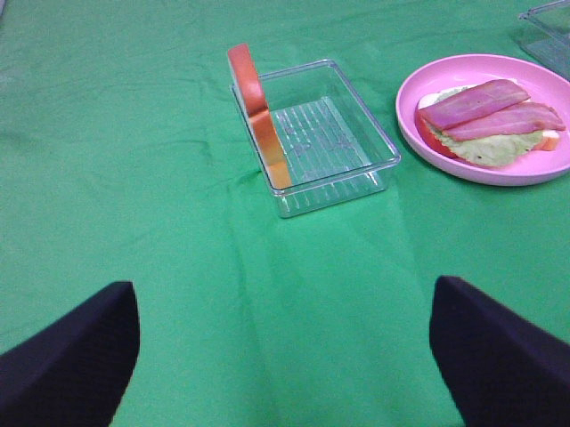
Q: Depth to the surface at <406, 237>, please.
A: about 425 millimeters
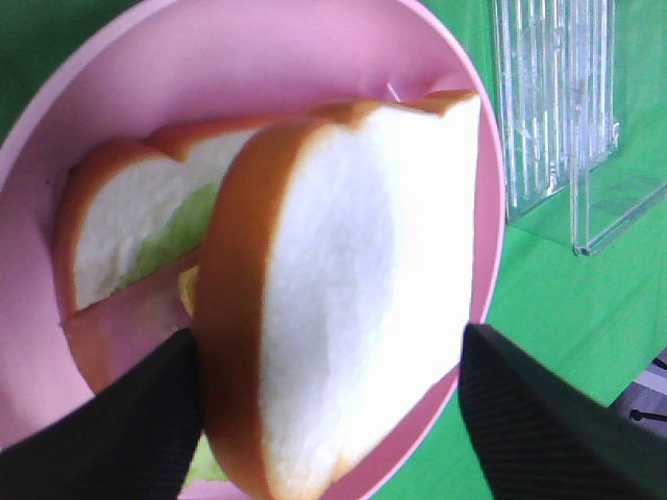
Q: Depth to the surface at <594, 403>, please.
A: about 84 millimeters
